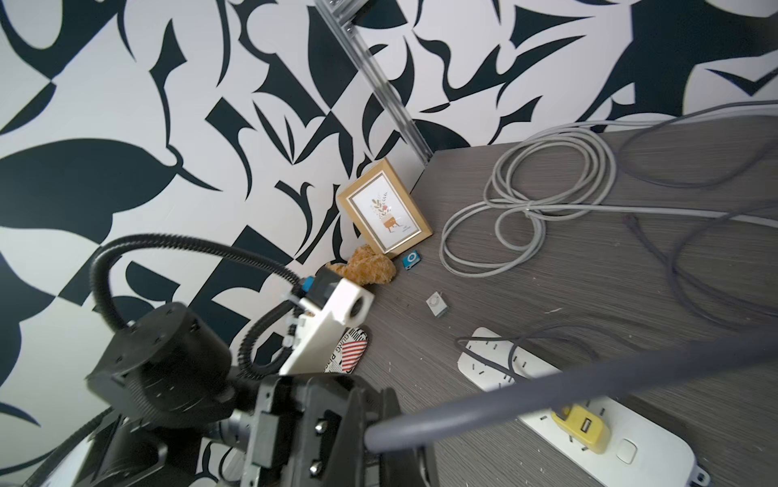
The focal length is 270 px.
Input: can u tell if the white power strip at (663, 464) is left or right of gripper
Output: Right
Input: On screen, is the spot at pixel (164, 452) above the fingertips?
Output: No
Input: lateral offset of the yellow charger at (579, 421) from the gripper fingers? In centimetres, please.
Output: Right by 19.6 centimetres
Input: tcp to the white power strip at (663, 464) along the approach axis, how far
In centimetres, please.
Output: 7.8 centimetres
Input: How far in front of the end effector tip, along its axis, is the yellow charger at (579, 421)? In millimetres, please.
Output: 103 millimetres
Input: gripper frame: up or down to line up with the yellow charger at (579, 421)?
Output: Down
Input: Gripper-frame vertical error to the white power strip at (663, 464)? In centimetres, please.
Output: Down by 18.7 centimetres
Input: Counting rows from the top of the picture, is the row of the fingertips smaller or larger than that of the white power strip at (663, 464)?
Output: Smaller
